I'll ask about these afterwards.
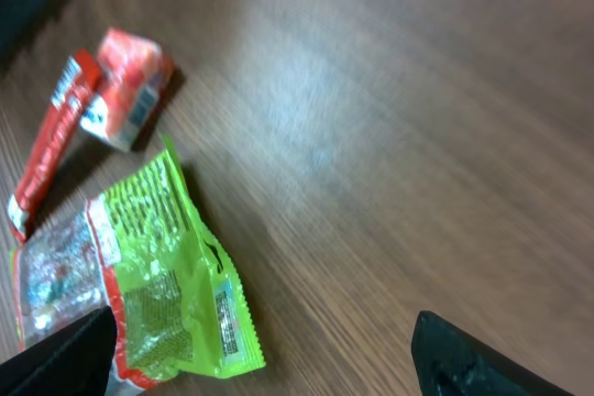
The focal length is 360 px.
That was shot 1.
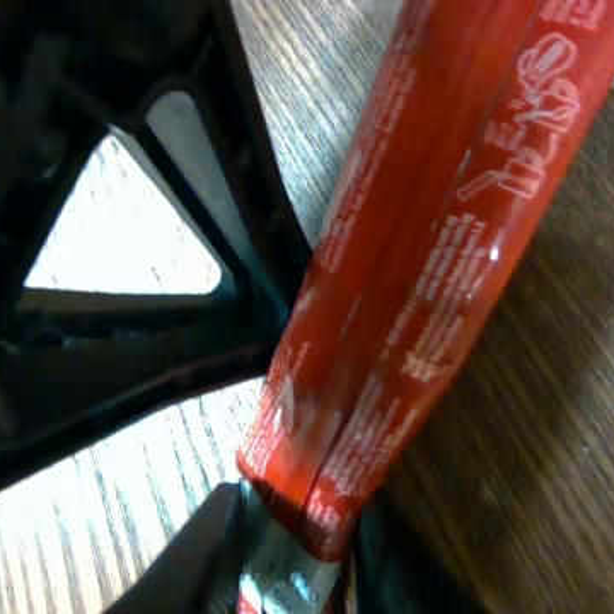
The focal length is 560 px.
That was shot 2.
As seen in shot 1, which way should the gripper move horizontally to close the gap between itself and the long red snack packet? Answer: Left
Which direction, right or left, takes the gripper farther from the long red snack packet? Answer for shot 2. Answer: Left
